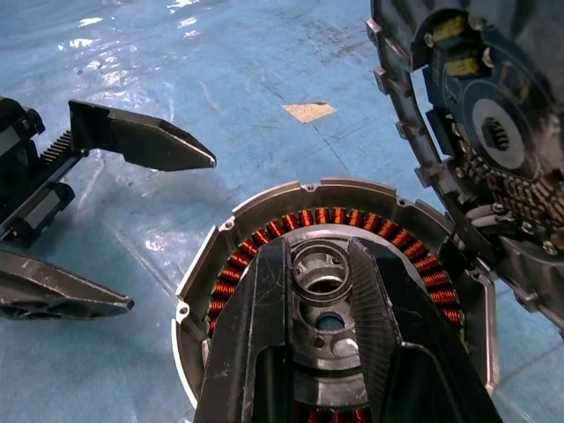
1. What's the depth of the rotor @ (319,276) in this frame? (in centimetres) Roughly is fine. Tell me briefly.
The rotor @ (319,276) sits about 11 cm away.
2. Depth reading at the raised lid @ (480,132)? (in centimetres) Roughly is fine. Tell me briefly.
Around 8 cm.
3. The spot at (125,300) is less than 20 cm from camera, true? Reply YES or NO.
YES.
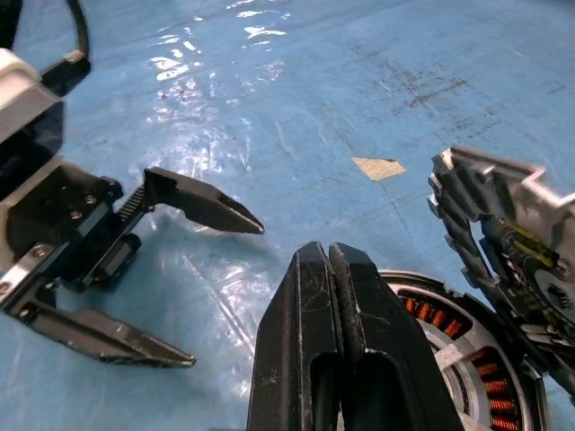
4. What's the depth of the spot at (359,137) in this frame? (in centimetres) Roughly is fine. Tell me briefly.
The spot at (359,137) sits about 26 cm away.
5. Depth reading at the lid @ (504,238)? (in centimetres) Roughly is fine. Tell me briefly.
Around 10 cm.
6. The spot at (256,385) is less than 13 cm from camera, true? Reply YES or NO.
YES.
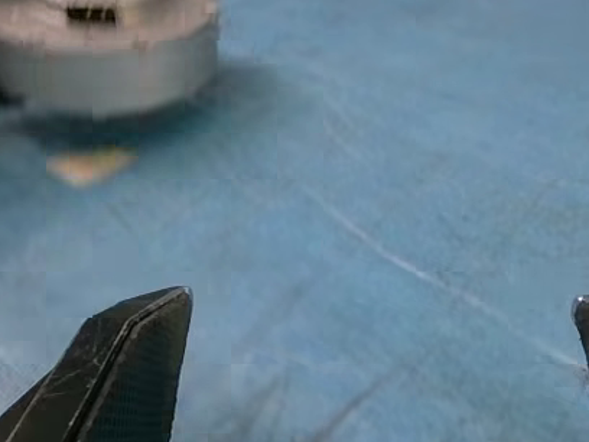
7. What's the depth of the small tan scrap @ (93,163) in this frame? (in centimetres) Roughly is fine. Tell me briefly.
The small tan scrap @ (93,163) sits about 24 cm away.
8. Depth reading at the spot at (319,172)? (in centimetres) Roughly is fine. Tell me briefly.
Around 22 cm.
9. The spot at (322,78) is less than 10 cm from camera, true? Reply YES or NO.
NO.
